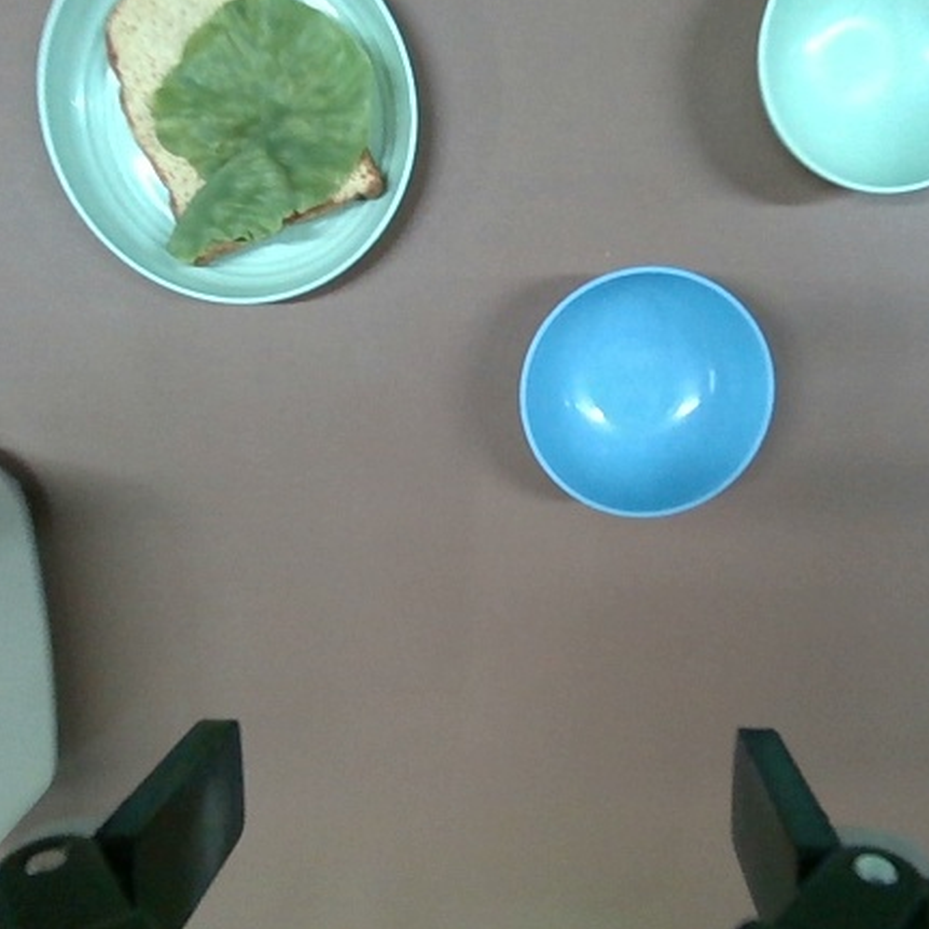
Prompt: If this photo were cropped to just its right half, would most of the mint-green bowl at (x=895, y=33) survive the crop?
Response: Yes

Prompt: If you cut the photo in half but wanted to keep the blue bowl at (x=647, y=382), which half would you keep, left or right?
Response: Right

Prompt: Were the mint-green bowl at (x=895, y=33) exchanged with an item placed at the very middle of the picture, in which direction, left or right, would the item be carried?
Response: Right

